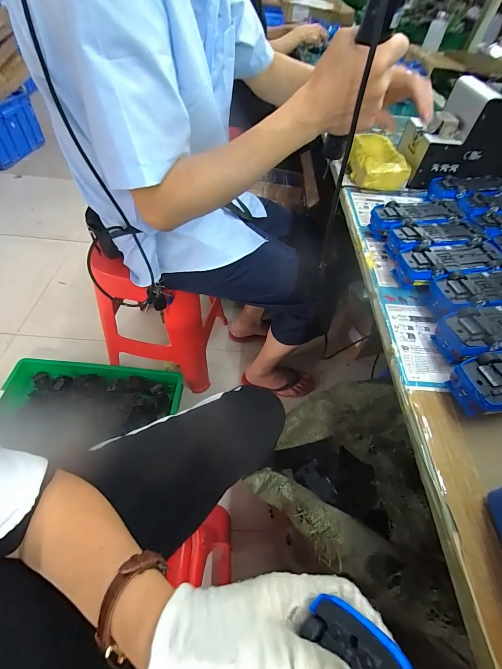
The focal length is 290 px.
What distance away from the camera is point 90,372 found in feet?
3.303

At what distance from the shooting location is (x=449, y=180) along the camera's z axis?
1.656 feet

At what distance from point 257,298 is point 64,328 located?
35.57 inches

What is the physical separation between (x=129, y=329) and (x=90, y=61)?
979 millimetres

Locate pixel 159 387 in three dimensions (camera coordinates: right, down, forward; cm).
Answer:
(-31.9, 18.2, 102.1)

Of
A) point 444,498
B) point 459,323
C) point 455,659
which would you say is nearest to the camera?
point 444,498

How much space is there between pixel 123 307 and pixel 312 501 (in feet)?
3.206

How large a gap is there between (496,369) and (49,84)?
615 millimetres

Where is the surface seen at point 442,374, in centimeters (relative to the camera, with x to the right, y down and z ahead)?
(20.3, 4.3, 31.2)

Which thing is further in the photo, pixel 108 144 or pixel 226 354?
pixel 226 354

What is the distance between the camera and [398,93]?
19.08 inches

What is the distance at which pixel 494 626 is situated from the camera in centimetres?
19.6

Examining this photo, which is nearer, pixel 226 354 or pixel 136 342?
pixel 136 342

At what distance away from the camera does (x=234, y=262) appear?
62.7 centimetres

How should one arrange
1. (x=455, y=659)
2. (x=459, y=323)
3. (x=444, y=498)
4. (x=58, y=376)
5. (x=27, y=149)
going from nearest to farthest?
(x=444, y=498) → (x=459, y=323) → (x=455, y=659) → (x=58, y=376) → (x=27, y=149)

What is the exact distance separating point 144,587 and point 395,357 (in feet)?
0.988

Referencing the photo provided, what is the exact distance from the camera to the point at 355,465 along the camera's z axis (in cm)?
50.0

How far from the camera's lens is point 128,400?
1001 millimetres

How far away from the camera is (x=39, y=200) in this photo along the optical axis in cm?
170.4

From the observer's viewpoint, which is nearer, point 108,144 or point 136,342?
point 108,144

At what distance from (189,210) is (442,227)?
1.179ft

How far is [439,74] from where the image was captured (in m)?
1.081

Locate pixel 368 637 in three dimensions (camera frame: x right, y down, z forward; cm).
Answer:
(6.0, 15.5, 15.1)
